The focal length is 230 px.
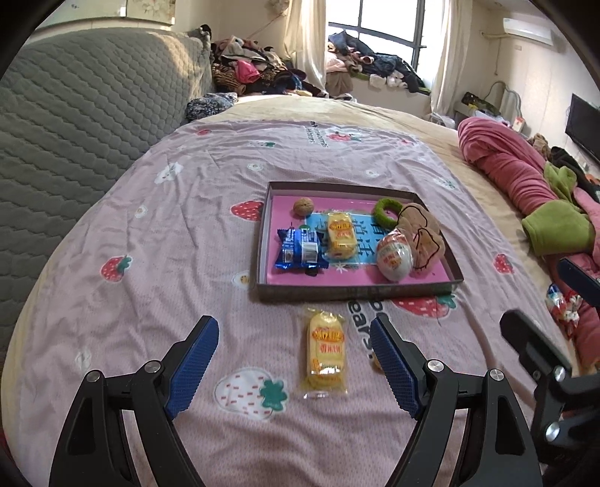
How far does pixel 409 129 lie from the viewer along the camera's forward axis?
3.165 ft

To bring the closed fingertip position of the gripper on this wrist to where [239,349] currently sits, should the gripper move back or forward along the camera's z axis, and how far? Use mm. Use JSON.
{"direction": "forward", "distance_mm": 105}

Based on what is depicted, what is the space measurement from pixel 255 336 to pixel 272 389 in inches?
2.54

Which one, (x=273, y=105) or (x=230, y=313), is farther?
(x=273, y=105)

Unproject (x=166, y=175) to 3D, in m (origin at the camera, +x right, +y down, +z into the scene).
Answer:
(-0.312, -0.197, 0.470)

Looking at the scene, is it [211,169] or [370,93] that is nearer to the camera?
[211,169]

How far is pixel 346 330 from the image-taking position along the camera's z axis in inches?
10.56

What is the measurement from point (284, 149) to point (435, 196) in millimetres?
405

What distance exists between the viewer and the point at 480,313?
26.9 cm

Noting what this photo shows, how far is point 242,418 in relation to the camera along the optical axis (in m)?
0.18

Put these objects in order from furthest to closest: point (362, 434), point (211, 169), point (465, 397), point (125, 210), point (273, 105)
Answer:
point (273, 105) > point (211, 169) > point (125, 210) > point (362, 434) > point (465, 397)

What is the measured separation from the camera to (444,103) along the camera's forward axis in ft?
6.36

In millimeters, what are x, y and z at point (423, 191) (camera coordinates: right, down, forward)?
(304, -156, 479)

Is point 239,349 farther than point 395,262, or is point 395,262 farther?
point 395,262

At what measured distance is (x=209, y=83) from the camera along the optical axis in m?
1.13

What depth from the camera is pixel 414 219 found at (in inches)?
13.30

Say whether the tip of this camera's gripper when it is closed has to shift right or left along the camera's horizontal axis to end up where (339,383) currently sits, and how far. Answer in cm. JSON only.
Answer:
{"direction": "right", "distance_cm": 4.4}

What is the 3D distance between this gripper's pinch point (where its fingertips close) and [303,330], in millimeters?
141

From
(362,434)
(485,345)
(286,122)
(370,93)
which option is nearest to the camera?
(362,434)

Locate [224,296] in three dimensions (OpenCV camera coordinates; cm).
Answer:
(-9.1, 5.0, 28.2)

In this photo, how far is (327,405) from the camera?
0.20 metres

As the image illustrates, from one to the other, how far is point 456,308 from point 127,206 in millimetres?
628

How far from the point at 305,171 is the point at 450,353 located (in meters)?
0.45

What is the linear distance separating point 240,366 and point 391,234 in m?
0.26

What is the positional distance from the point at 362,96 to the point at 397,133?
6.391 ft

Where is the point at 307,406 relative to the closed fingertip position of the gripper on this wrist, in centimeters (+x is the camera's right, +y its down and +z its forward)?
(1.2, 11.5, 6.7)

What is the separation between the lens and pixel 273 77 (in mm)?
1361
